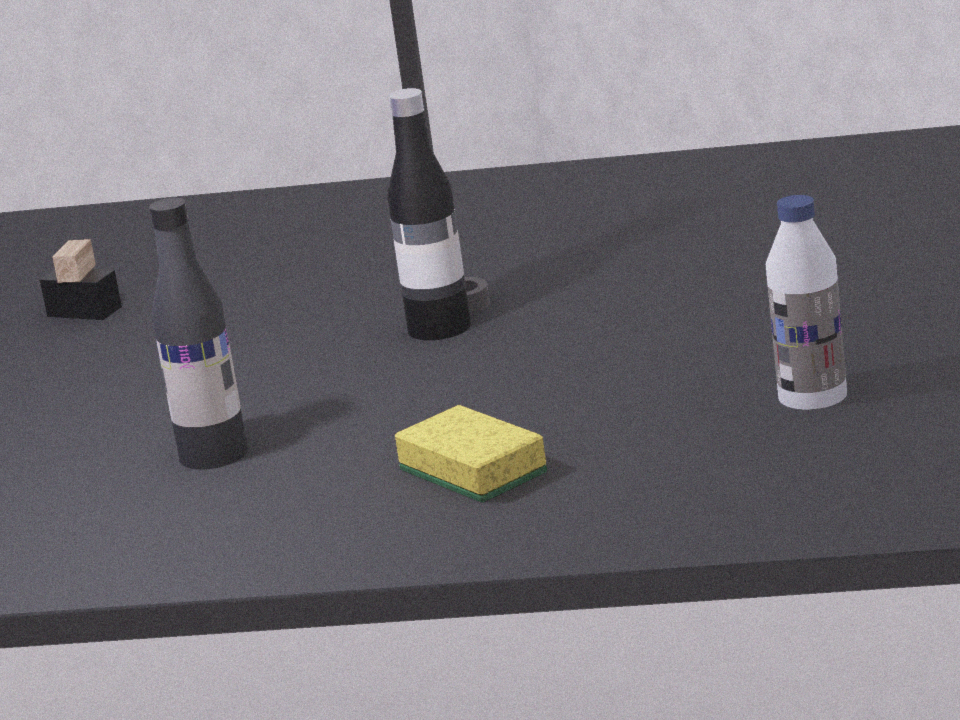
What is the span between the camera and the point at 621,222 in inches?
107.99

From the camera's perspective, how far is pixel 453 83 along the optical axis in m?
5.354

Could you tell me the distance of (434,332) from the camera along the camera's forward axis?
8.241 feet

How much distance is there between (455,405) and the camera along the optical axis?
93.25 inches

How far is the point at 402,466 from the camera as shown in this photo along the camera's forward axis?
2253 mm

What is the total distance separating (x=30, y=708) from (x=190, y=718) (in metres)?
0.251

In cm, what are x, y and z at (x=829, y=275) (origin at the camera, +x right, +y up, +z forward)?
(28.8, 7.0, 222.7)

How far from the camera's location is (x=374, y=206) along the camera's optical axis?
288.9cm

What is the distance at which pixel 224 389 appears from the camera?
2294mm

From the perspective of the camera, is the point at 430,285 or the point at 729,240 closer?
the point at 430,285

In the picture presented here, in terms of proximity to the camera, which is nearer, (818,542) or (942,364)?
(818,542)

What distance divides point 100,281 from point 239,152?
2366mm

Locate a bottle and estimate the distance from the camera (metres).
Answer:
(194, 348), 2.269 metres

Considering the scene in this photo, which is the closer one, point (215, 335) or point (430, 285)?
point (215, 335)

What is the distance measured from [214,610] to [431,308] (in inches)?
20.01

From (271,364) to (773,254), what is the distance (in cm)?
52.6

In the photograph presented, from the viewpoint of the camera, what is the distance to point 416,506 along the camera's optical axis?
219.0 cm

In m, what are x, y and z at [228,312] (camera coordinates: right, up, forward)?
(-0.247, 0.047, 2.652)
